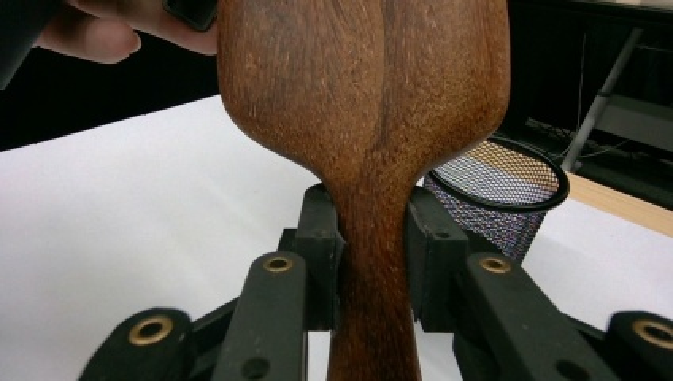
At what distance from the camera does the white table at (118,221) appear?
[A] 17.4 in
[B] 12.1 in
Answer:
[B]
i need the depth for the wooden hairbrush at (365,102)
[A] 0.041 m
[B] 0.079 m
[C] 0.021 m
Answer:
[B]
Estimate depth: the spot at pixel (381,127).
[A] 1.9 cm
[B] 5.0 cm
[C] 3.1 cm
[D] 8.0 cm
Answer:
[D]
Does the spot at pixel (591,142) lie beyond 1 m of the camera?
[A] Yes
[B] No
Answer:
[A]
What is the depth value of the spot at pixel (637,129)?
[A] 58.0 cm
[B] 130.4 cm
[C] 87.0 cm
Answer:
[B]
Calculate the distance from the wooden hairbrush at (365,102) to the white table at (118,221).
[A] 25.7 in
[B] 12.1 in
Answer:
[B]
